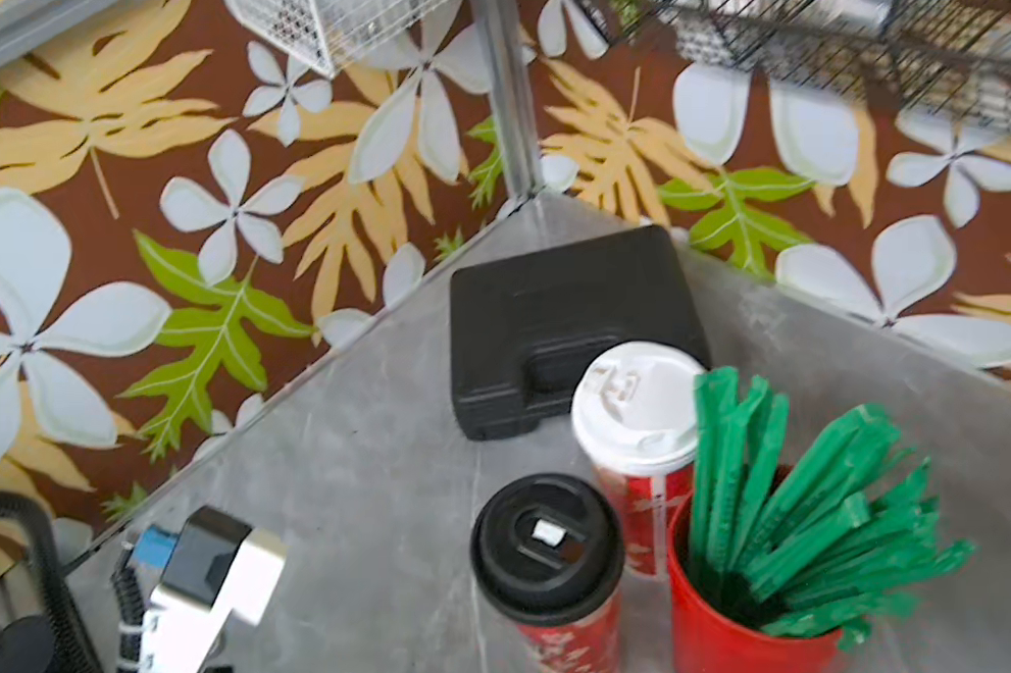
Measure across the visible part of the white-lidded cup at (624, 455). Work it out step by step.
Physical size ~ 6.3 cm
Opposite edges: (585, 451), (692, 463)
Size in pixels = sqrt((692 - 585)**2 + (463 - 451)**2) = 108 px
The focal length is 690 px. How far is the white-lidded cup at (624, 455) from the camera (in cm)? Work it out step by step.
Distance from the camera = focal length * physical size / size in pixels = 690 * 6.3 / 108 = 40.2 cm
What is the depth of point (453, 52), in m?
0.797
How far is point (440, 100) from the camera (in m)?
0.815
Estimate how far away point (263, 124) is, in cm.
69.2
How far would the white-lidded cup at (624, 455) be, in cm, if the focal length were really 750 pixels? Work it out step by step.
Distance from the camera = focal length * physical size / size in pixels = 750 * 6.3 / 108 = 43.8 cm
